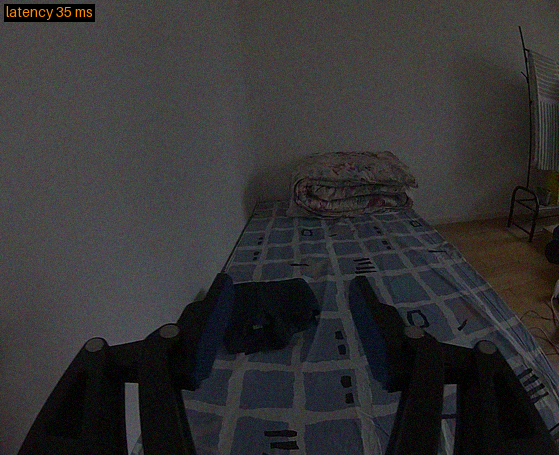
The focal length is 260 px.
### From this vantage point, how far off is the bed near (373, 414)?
42.3cm

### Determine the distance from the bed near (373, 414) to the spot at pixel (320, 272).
59.5cm

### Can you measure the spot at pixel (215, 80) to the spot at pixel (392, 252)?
108.6cm

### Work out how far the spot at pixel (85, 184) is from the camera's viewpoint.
36.8cm

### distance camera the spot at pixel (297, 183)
136.9cm

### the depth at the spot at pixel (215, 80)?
103.9cm

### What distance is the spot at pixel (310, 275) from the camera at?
96.0cm

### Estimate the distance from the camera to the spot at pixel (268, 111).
169.7cm

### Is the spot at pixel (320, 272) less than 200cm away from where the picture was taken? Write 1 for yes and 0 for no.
1

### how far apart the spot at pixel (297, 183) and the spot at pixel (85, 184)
110.3cm

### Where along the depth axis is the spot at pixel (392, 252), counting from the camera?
103.4cm

